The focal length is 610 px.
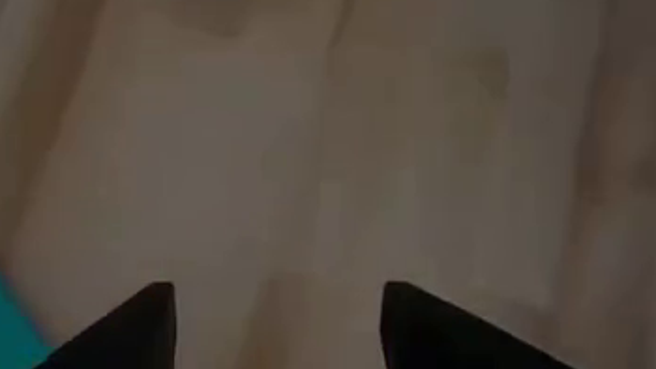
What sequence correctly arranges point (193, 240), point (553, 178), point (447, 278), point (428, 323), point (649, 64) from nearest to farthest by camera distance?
point (428, 323), point (193, 240), point (447, 278), point (553, 178), point (649, 64)

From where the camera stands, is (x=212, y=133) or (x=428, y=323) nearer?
(x=428, y=323)

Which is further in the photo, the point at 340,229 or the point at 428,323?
the point at 340,229

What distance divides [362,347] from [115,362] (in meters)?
0.216

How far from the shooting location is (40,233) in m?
0.253

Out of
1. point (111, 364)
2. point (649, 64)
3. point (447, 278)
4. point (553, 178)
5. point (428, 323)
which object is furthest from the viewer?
point (649, 64)

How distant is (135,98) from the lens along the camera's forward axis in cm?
28.1

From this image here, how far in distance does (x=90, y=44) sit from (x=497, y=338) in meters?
0.256

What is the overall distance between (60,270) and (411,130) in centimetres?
18.0

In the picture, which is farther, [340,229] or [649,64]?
[649,64]

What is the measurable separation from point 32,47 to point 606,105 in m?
0.292

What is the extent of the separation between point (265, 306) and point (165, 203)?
0.065m

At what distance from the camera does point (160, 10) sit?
29.6cm

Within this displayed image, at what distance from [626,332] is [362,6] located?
20.4 cm

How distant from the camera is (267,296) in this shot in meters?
0.271

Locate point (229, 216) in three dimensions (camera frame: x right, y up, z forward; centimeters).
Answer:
(-4.6, -1.5, 27.7)

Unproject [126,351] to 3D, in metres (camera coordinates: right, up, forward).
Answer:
(-0.025, -0.021, 0.073)

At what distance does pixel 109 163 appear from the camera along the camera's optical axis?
270mm

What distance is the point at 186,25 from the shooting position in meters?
0.297

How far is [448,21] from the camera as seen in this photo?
33.3 cm

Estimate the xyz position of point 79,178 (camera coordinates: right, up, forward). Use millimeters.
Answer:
(-113, 3, 264)

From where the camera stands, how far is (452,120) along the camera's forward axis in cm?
31.8

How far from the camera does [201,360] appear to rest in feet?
0.841
